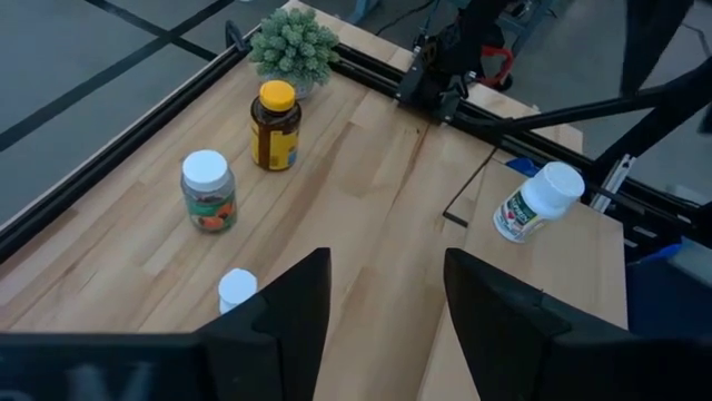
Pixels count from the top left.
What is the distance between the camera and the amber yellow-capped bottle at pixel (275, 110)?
48.8 cm

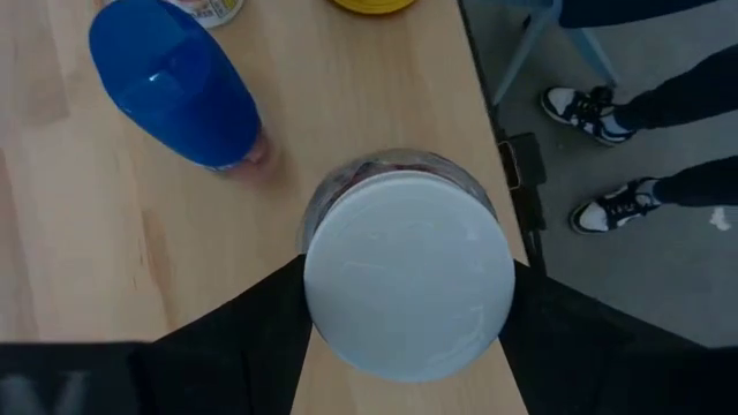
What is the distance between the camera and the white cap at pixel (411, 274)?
8.5 cm

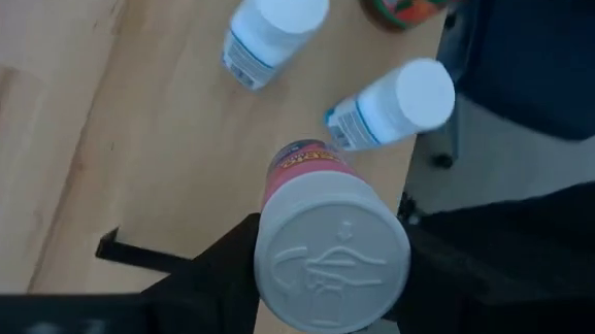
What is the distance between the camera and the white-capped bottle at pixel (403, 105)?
18.0 cm

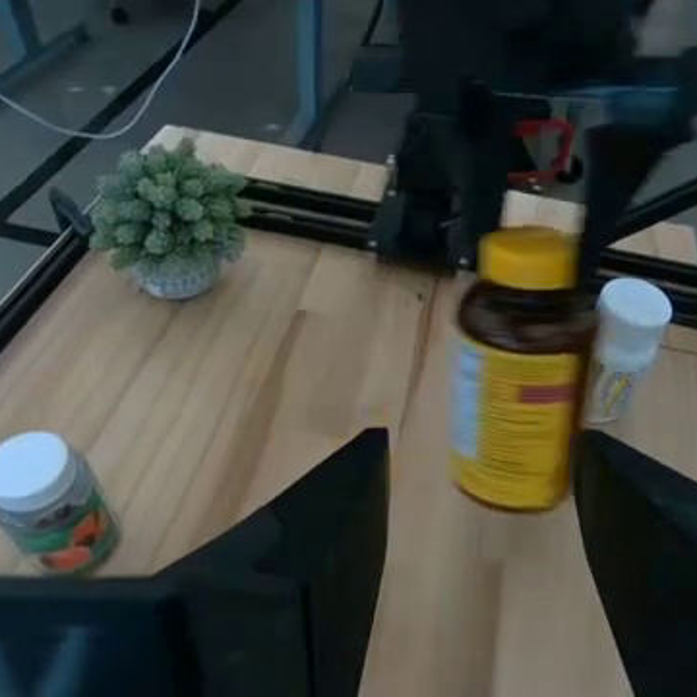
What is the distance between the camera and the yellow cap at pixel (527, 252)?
27.5 cm

